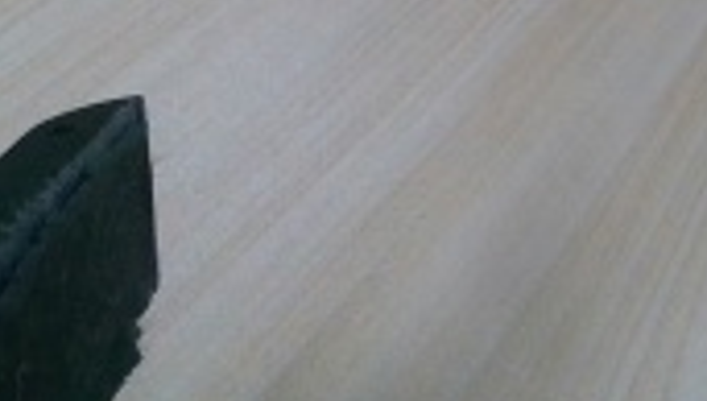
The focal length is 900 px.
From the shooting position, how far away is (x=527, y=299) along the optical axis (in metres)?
0.156

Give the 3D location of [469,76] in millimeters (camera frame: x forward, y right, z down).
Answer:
(179, 24, -25)

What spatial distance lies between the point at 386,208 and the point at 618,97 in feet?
0.194

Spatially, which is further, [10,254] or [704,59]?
[704,59]

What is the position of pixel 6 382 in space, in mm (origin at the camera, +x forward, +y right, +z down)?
(69, -25, 13)

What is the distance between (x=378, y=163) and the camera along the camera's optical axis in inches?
6.47

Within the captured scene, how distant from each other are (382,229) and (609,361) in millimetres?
44

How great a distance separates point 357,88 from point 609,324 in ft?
0.207

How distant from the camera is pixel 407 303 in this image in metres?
0.151

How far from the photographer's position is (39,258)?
7.2cm

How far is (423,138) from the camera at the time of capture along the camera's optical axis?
0.169 metres

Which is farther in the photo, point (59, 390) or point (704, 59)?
point (704, 59)

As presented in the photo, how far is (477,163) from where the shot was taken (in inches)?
6.63

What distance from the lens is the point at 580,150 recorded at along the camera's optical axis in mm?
174

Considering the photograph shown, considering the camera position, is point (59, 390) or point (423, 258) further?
point (423, 258)

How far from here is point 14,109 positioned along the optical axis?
0.156m

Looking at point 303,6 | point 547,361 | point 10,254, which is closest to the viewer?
point 10,254

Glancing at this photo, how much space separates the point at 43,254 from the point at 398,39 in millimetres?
118

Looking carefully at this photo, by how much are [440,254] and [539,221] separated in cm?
2.1

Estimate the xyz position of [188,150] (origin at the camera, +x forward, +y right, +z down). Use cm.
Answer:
(15.8, -2.8, -0.9)

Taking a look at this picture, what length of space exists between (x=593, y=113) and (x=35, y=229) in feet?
0.434

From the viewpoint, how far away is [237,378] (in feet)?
0.461

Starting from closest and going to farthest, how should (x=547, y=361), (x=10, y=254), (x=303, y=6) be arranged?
(x=10, y=254), (x=547, y=361), (x=303, y=6)
